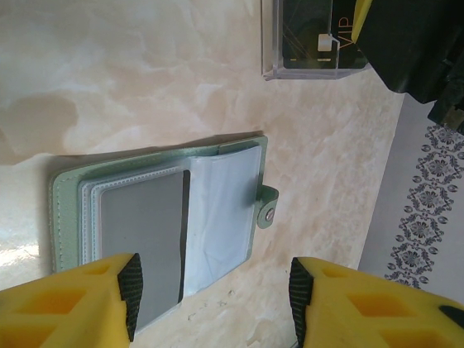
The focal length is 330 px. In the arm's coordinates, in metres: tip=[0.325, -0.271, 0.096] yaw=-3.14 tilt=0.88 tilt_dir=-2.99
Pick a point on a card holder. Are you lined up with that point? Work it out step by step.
Card holder: pixel (66, 215)
Where the gripper would land, going straight down: (90, 198)
Gap right in the picture ≈ -0.009 m
Gap up in the picture ≈ -0.006 m
Picture right, in the arm's axes = (cos(yaw), sin(yaw)) = (cos(-3.14), sin(-3.14)) = (-1.000, -0.002)
Picture up, in the arm's axes = (-sin(yaw), cos(yaw)) = (0.002, -1.000)
Move = gap right × picture right + gap up × picture up = -0.009 × (-1.000, -0.002) + (-0.006) × (0.002, -1.000) = (0.009, 0.006) m
Target = tip + move = (0.325, -0.271) + (0.009, 0.006) = (0.334, -0.265) m
Length of the move = √(0.009² + 0.006²) = 0.011 m
Lined up (within 0.02 m)? 0.011 < 0.02, so yes
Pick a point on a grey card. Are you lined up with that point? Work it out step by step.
Grey card: pixel (140, 240)
Where the gripper would land, going straight down: (90, 198)
Gap right in the picture ≈ 0.021 m
Gap up in the picture ≈ -0.031 m
Picture right, in the arm's axes = (cos(yaw), sin(yaw)) = (cos(-3.14), sin(-3.14)) = (-1.000, -0.002)
Picture up, in the arm's axes = (-sin(yaw), cos(yaw)) = (0.002, -1.000)
Move = gap right × picture right + gap up × picture up = 0.021 × (-1.000, -0.002) + (-0.031) × (0.002, -1.000) = (-0.021, 0.031) m
Target = tip + move = (0.325, -0.271) + (-0.021, 0.031) = (0.304, -0.240) m
Length of the move = √((-0.021)² + 0.031²) = 0.037 m
Lined up (within 0.02 m)? 0.037 ≥ 0.02, so no
